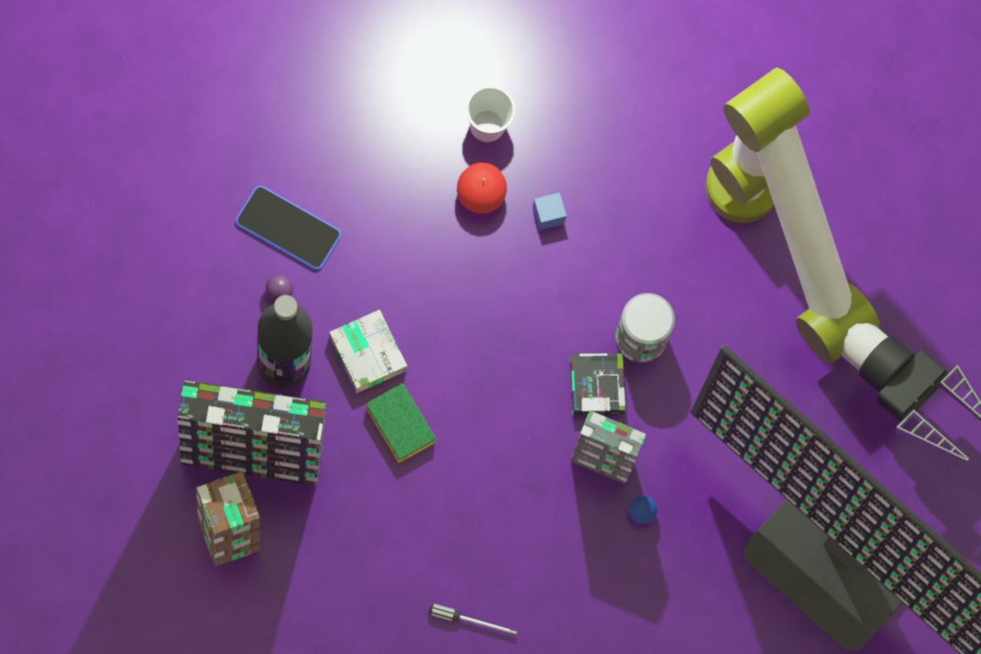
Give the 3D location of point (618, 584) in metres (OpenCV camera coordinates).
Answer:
(0.180, 0.363, 5.249)

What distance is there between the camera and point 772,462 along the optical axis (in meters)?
5.100

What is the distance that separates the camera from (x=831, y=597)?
5253 mm

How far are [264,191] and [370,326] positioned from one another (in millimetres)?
257

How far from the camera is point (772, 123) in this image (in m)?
5.059

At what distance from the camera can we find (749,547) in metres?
5.264

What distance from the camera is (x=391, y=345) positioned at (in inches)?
208.26

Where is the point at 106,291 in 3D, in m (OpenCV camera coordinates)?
(-0.548, -0.051, 5.315)

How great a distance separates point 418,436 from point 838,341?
1.987 ft

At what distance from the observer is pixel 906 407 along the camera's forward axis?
5199 millimetres

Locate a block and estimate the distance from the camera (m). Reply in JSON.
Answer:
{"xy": [549, 210], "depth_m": 5.346}

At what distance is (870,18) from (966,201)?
31.0cm

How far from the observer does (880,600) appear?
5256 millimetres

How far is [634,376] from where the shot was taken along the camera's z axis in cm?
533.0

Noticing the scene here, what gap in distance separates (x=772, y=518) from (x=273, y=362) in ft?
2.436
